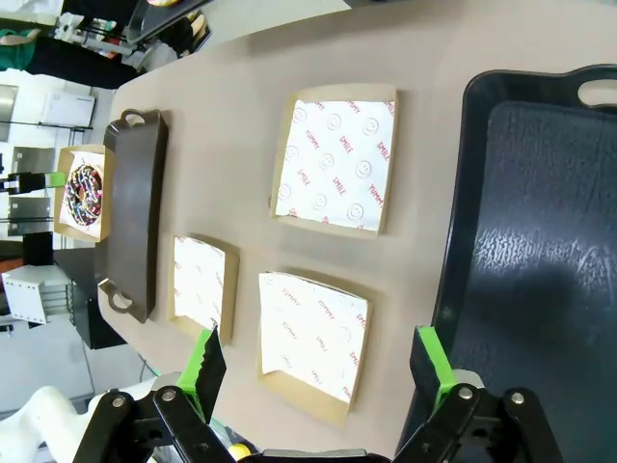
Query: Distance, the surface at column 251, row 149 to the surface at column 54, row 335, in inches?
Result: 159.3 in.
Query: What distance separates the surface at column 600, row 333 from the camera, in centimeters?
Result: 21.0 cm.
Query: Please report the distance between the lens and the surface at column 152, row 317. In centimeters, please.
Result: 61.1 cm.
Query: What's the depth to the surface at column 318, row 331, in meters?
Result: 0.382 m.
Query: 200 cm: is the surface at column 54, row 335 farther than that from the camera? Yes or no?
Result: Yes.
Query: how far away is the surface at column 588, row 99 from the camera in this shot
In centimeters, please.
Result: 20.7 cm.
